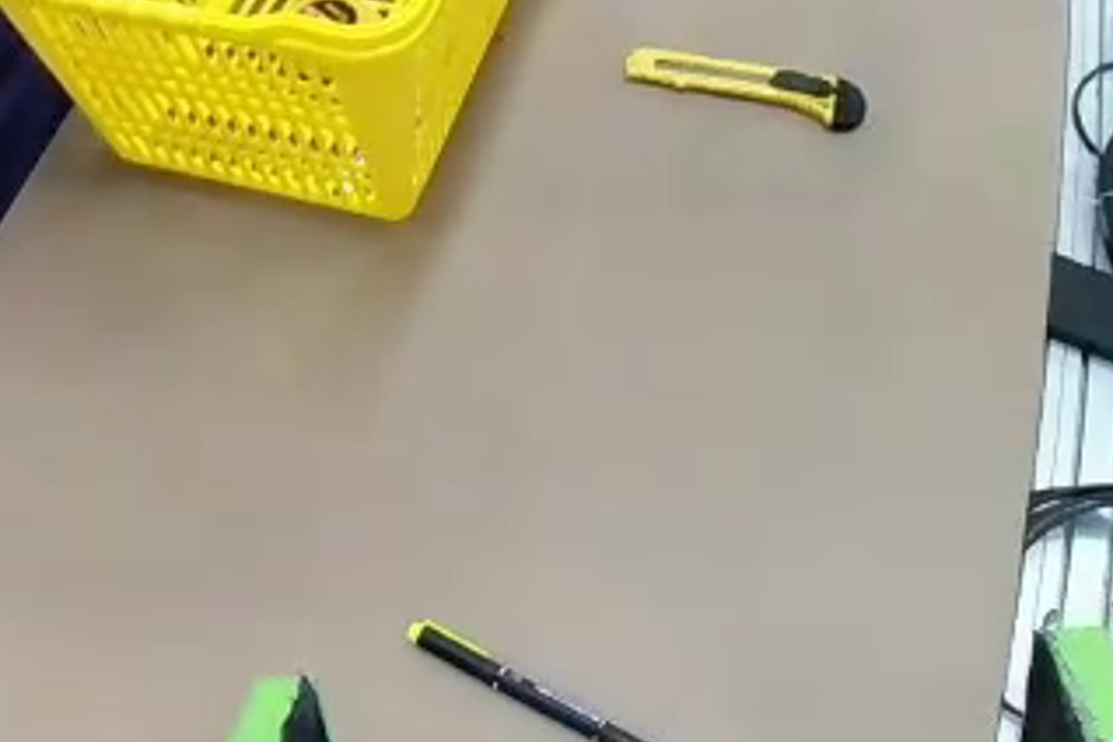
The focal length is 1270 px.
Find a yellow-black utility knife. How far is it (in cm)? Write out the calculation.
Location: (824, 99)
Endpoints: (632, 54), (867, 112)
Apparent span = √((867 − 632)² + (112 − 54)²) = 242 px
Actual span ≈ 14.5 cm
Distance = focal length × actual span ÷ apparent span = 1270 × 14.5 ÷ 242 = 76.1 cm
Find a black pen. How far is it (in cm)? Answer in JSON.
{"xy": [428, 635], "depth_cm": 56.7}
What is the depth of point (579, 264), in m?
0.687
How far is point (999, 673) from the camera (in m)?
0.563
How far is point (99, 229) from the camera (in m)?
0.698
